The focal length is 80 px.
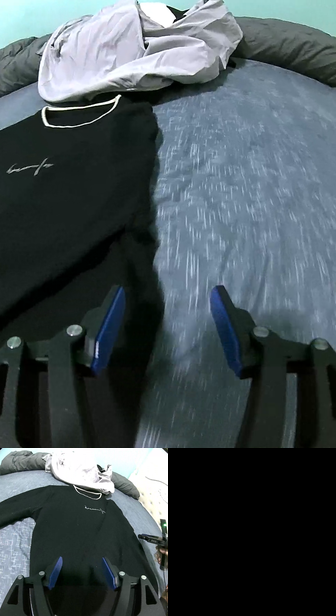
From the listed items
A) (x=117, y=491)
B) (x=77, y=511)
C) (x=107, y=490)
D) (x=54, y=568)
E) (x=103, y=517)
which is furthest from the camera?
(x=117, y=491)

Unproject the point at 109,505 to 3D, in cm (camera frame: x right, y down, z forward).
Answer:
(13.8, -14.5, 39.9)

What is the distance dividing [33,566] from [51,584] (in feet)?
0.300

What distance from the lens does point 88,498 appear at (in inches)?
14.25

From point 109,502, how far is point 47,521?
369 millimetres

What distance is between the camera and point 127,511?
1.666 ft

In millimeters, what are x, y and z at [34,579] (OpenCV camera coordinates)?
(-50, 47, 59)

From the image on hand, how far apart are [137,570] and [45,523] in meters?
0.323

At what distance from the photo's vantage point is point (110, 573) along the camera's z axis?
0.073 m

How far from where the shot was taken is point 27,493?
21.5 cm

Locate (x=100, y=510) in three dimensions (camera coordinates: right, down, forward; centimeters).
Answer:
(6.8, -8.9, 32.2)

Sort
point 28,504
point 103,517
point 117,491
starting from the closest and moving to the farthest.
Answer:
point 28,504
point 103,517
point 117,491

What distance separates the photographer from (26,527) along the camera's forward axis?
162mm

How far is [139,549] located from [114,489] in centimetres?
72.6

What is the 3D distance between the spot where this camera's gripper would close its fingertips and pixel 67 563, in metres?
0.045

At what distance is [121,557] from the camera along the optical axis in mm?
214

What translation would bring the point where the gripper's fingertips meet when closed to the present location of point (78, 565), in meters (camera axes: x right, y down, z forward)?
(-0.007, 0.029, 0.031)

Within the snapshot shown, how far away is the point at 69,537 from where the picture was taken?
0.189 m

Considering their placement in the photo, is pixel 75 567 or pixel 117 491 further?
pixel 117 491

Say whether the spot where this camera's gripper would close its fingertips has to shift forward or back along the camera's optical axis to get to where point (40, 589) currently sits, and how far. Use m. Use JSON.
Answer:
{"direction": "back", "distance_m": 0.083}

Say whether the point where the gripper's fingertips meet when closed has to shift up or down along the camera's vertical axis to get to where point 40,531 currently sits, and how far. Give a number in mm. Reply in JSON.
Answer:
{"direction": "up", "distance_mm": 45}

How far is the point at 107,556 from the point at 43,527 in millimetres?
176

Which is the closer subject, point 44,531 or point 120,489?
point 44,531

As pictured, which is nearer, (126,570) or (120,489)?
(126,570)

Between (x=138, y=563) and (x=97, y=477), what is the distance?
56.7cm

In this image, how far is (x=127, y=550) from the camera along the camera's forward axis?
24.4 centimetres

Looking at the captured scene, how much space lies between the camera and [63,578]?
0.132 m
